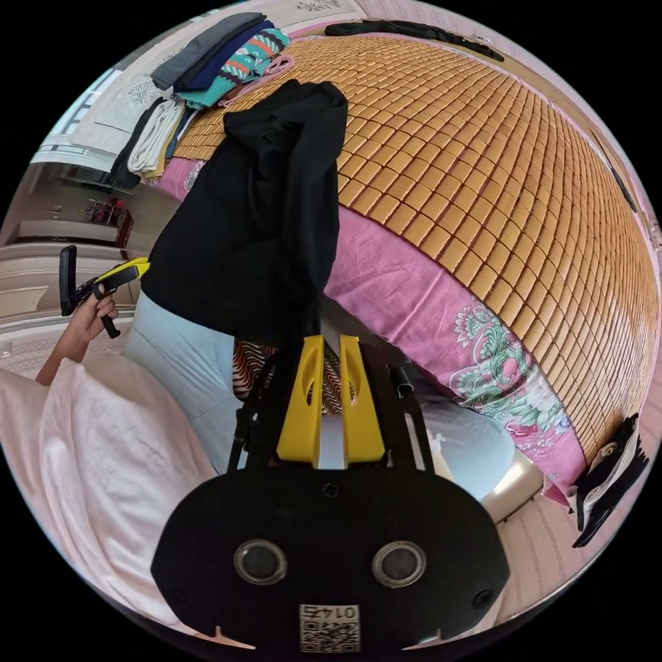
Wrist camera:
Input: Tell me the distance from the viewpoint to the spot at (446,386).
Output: I'd estimate 28.4cm.
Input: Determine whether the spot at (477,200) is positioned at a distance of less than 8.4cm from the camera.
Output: No.
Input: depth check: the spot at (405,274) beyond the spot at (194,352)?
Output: No.
